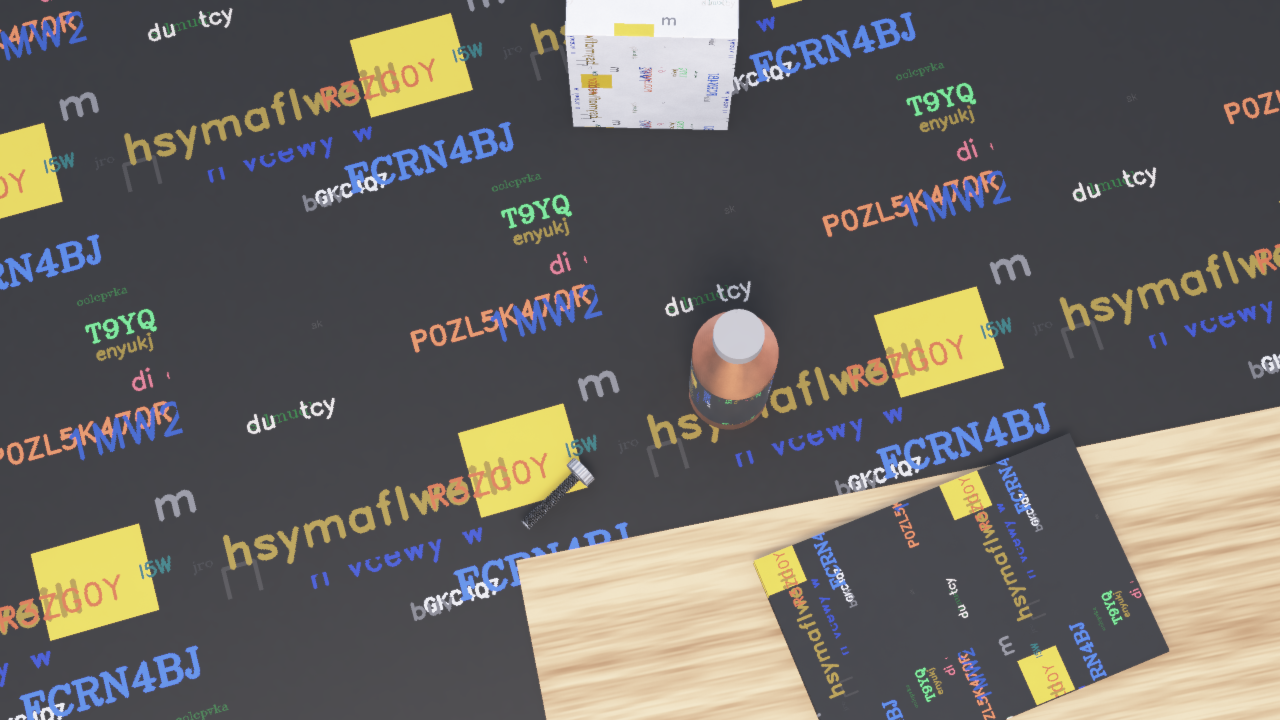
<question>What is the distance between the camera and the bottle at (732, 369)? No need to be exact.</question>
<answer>1.2 m or so.</answer>
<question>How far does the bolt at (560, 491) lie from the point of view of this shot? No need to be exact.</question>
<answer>Estimated at 1.3 m.</answer>
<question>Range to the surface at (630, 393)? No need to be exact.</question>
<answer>Around 1.4 m.</answer>
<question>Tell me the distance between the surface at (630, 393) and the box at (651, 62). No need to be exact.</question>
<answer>They're about 0.2 m apart.</answer>
